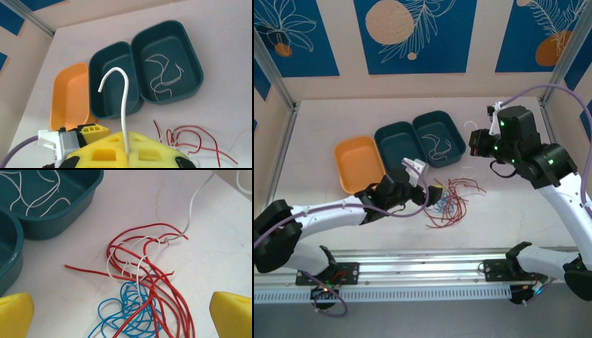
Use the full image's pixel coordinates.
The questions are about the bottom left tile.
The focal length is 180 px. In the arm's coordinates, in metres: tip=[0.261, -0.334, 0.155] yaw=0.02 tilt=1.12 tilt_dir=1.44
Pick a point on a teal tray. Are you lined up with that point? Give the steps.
Teal tray: pixel (59, 224)
Going straight down, the gripper lands at: (88, 337)
Error right in the image ≈ -0.053 m
Error up in the image ≈ 0.120 m
Image right, in the arm's axes = (cos(yaw), sin(yaw)) = (cos(0.02), sin(0.02)) = (1.000, 0.020)
Image up, in the arm's axes = (-sin(yaw), cos(yaw)) = (-0.020, 1.000)
Move = error right × image right + error up × image up = -0.053 × (1.000, 0.020) + 0.120 × (-0.020, 1.000) = (-0.055, 0.119) m
Target = tip + move = (0.261, -0.334) + (-0.055, 0.119) = (0.206, -0.215) m
Distance to move = √((-0.055)² + 0.119²) = 0.131 m
Lined up (within 0.02 m)? 0.131 ≥ 0.02, so no
